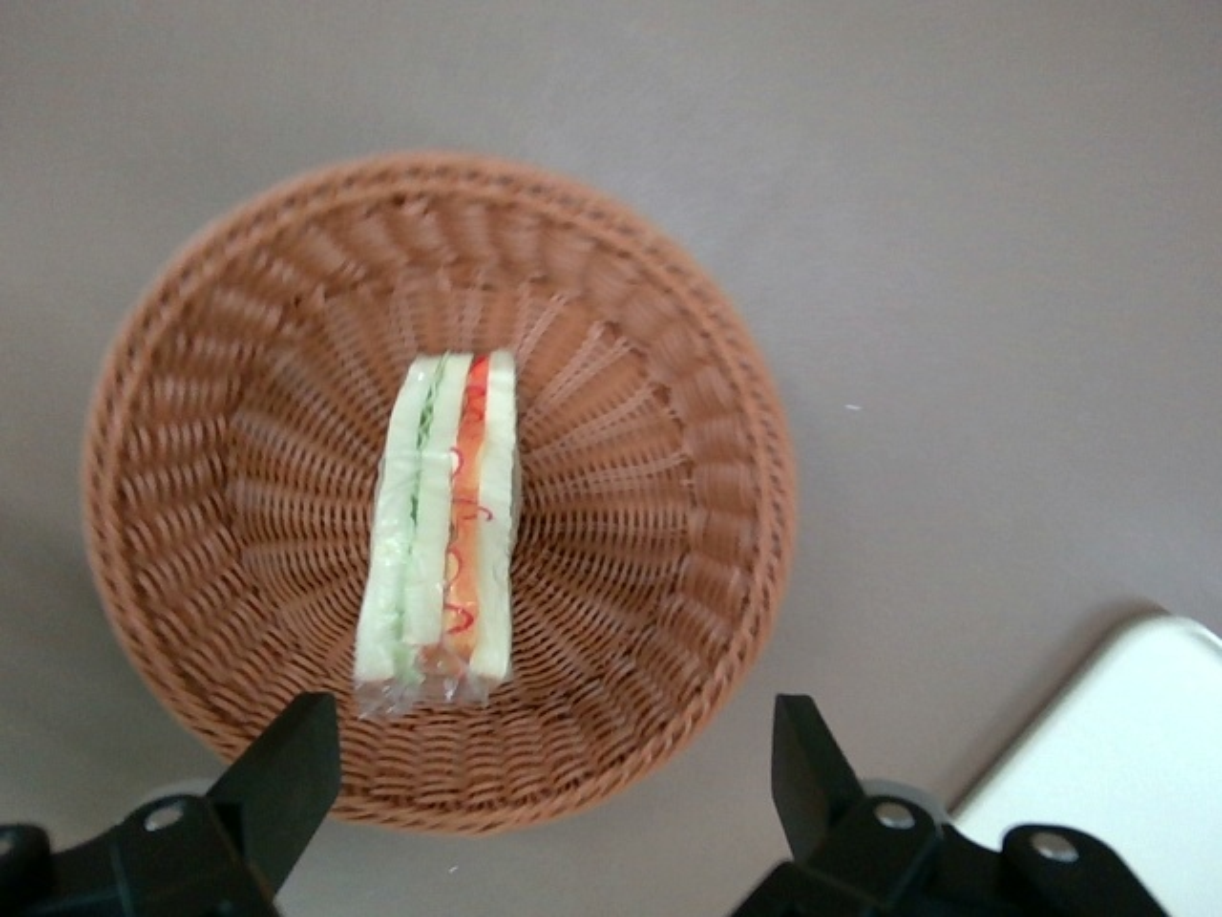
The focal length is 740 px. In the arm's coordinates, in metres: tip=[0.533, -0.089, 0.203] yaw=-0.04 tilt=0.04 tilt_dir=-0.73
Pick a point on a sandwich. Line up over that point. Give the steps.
Sandwich: at (443, 526)
Where the gripper would land: (577, 502)
Gap right in the picture ~ -0.046 m
Gap up in the picture ~ 0.013 m, after correcting for the viewing angle (in raw pixels, the point is below the landing spot)
Picture right, in the arm's axes = (cos(yaw), sin(yaw)) = (cos(-0.04), sin(-0.04)) = (0.999, -0.040)
Picture up, in the arm's axes = (-sin(yaw), cos(yaw)) = (0.040, 0.999)
Move = gap right * picture right + gap up * picture up = -0.046 * (0.999, -0.040) + 0.013 * (0.040, 0.999) = (-0.045, 0.015) m
Target = tip + move = (0.533, -0.089) + (-0.045, 0.015) = (0.488, -0.074) m
Length of the move = sqrt((-0.045)**2 + 0.015**2) = 0.047 m
Lined up before moving (within 0.02 m)? 0.047 >= 0.02, so no
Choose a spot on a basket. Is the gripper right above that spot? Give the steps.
Basket: at (650, 325)
Where the gripper would land: (577, 502)
Gap right in the picture ~ 0.034 m
Gap up in the picture ~ 0.082 m
Picture right, in the arm's axes = (cos(yaw), sin(yaw)) = (cos(-0.04), sin(-0.04)) = (0.999, -0.040)
Picture up, in the arm's axes = (-sin(yaw), cos(yaw)) = (0.040, 0.999)
Move = gap right * picture right + gap up * picture up = 0.034 * (0.999, -0.040) + 0.082 * (0.040, 0.999) = (0.037, 0.081) m
Target = tip + move = (0.533, -0.089) + (0.037, 0.081) = (0.570, -0.008) m
Length of the move = sqrt(0.037**2 + 0.081**2) = 0.089 m
Lined up (within 0.02 m)? 0.089 >= 0.02, so no
